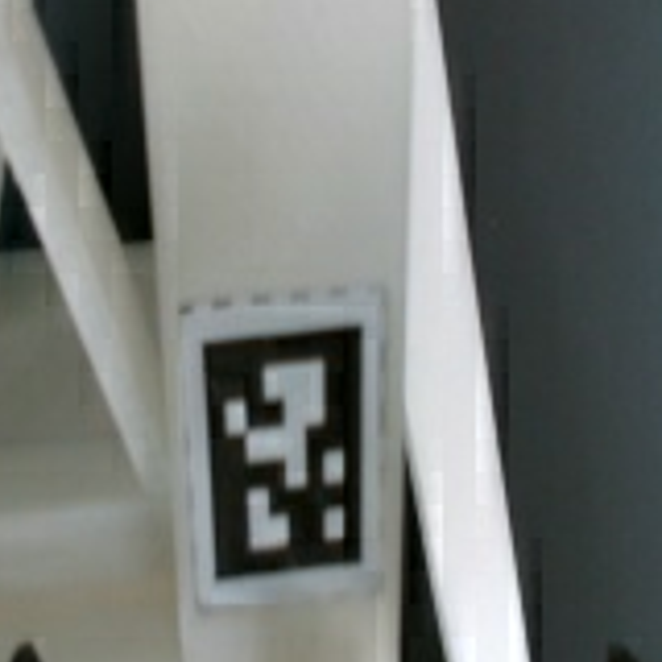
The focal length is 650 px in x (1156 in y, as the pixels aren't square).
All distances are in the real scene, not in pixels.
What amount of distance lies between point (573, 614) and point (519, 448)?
44 millimetres

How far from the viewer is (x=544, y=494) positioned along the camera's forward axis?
0.691 ft

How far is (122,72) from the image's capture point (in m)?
0.159

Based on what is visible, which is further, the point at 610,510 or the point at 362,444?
the point at 610,510

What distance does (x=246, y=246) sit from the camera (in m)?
0.077

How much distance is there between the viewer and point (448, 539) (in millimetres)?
177

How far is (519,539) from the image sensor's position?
212 mm

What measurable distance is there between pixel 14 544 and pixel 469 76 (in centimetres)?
13.0

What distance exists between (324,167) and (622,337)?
15.3cm

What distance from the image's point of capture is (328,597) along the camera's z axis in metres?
0.090

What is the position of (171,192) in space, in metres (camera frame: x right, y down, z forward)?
(-0.018, -0.009, 0.075)

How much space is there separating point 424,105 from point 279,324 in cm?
7.7

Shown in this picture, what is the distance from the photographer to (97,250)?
0.086 meters

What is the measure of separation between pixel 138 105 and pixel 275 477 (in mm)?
97

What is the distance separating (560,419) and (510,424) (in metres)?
0.016

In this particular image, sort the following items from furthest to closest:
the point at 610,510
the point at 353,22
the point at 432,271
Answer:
the point at 610,510, the point at 432,271, the point at 353,22

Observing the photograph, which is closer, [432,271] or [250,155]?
[250,155]

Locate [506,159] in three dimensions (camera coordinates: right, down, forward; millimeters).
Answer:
(48, -26, 183)

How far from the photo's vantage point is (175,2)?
0.070 m

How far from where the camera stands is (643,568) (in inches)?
8.79

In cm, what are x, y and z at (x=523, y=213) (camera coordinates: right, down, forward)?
(5.3, -1.8, 18.7)

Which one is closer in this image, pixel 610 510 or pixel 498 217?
pixel 498 217

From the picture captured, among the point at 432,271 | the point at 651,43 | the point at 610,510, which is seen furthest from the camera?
the point at 610,510
